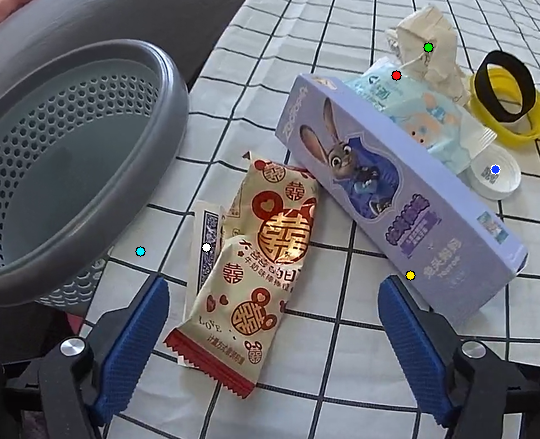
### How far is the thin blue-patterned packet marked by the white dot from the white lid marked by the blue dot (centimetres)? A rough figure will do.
around 19 cm

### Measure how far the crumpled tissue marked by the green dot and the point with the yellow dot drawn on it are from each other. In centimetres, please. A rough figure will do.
around 13 cm

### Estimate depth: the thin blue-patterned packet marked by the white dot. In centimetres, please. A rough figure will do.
around 17 cm

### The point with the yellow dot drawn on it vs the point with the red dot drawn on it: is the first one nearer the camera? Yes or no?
yes

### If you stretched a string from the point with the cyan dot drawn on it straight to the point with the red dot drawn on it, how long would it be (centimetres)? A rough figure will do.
around 18 cm

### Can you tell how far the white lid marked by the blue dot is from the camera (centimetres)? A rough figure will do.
around 19 cm

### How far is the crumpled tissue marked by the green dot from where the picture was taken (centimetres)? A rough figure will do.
around 17 cm

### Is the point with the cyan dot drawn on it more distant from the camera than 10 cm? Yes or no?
yes

